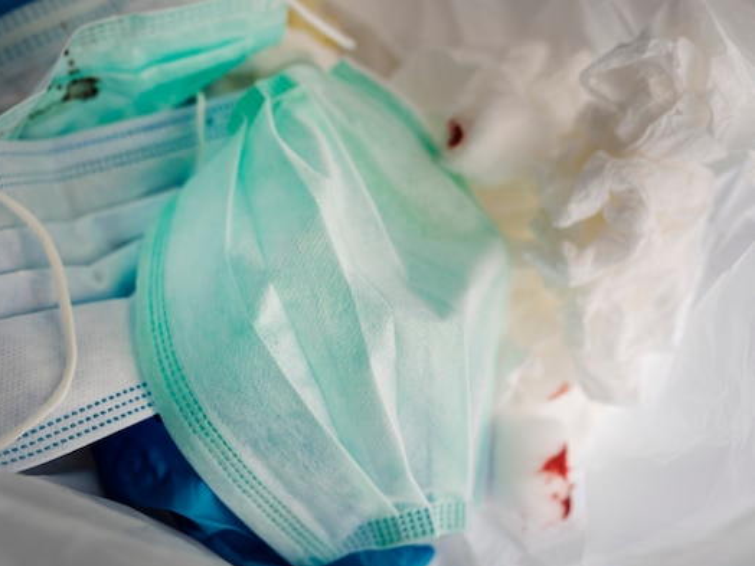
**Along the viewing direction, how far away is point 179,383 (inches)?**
13.5

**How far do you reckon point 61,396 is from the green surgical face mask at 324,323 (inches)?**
3.1

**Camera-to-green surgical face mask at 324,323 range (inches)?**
13.5

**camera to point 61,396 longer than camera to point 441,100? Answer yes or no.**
No

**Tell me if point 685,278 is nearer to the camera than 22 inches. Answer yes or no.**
Yes

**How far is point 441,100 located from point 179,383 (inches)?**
6.0

